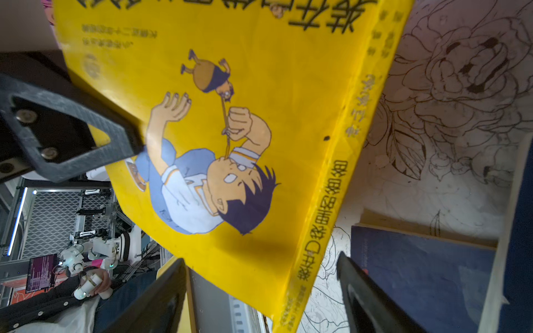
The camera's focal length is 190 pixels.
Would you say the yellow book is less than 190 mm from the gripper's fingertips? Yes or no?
yes
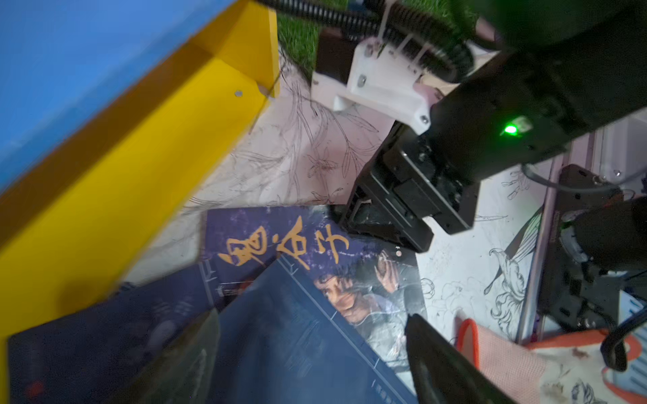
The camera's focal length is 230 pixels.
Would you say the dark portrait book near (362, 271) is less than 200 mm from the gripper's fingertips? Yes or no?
yes
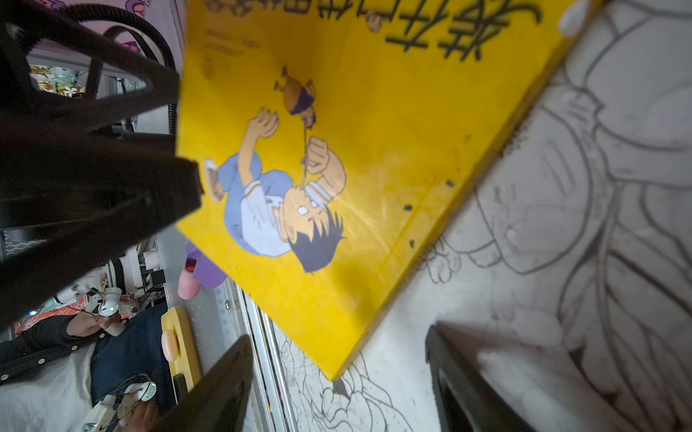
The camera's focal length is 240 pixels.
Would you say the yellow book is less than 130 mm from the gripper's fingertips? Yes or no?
yes
